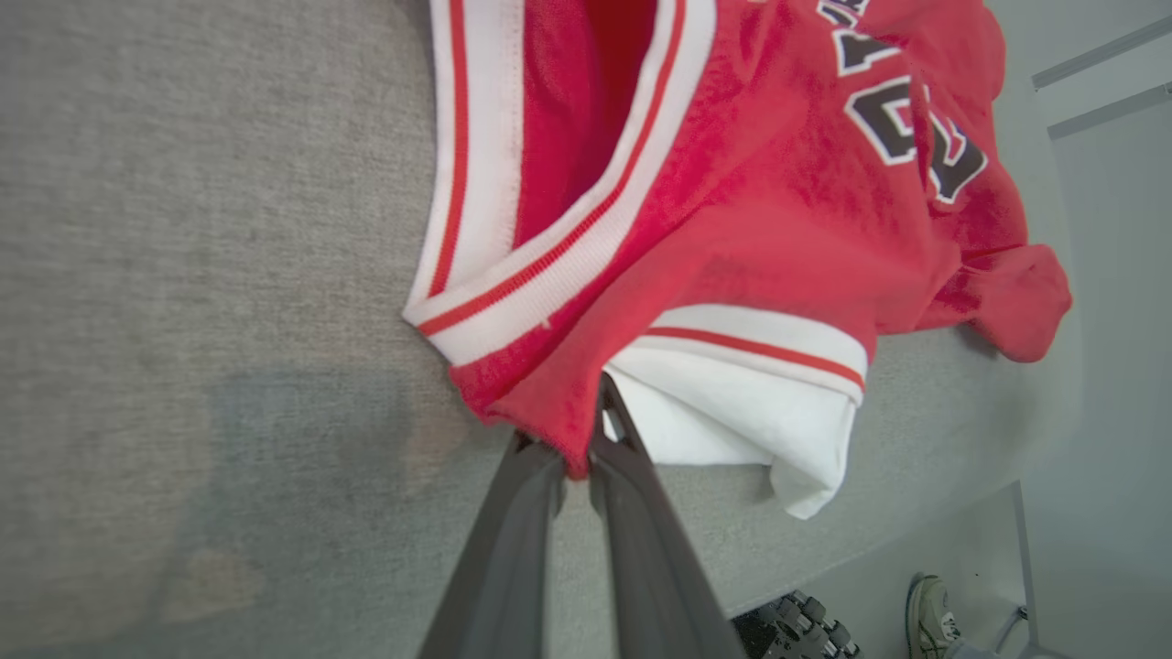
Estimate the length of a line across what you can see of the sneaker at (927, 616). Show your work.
Actual size ≈ 8.7 cm
Endpoints: (906, 616), (953, 616)
Size in pixels = 953 − 906 = 47 px
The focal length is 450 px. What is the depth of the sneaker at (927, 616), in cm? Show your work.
Depth = focal length × actual size ÷ size in pixels = 450 × 8.7 ÷ 47 = 83.3 cm
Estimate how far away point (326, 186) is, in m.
0.106
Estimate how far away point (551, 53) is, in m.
0.118
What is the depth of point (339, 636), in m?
0.106
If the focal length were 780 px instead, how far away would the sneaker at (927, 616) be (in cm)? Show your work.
Depth = focal length × actual size ÷ size in pixels = 780 × 8.7 ÷ 47 = 144.4 cm
